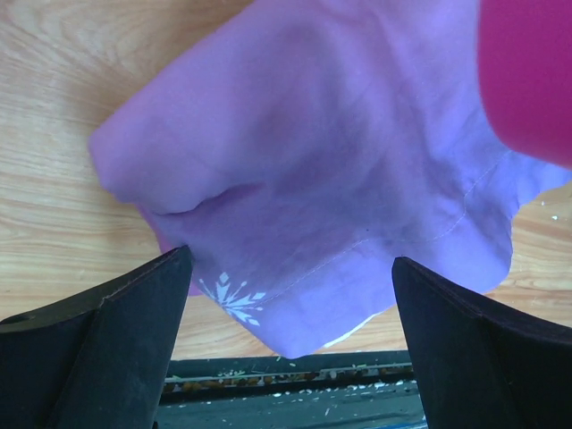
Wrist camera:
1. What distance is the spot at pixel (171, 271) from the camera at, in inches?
5.0 in.
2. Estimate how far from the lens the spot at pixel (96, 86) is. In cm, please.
14.1 cm.
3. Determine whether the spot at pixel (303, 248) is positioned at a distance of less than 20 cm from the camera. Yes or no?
Yes.
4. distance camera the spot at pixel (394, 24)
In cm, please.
13.4 cm.
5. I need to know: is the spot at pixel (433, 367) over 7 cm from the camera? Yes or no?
Yes.
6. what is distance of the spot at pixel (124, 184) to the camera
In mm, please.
123 mm.
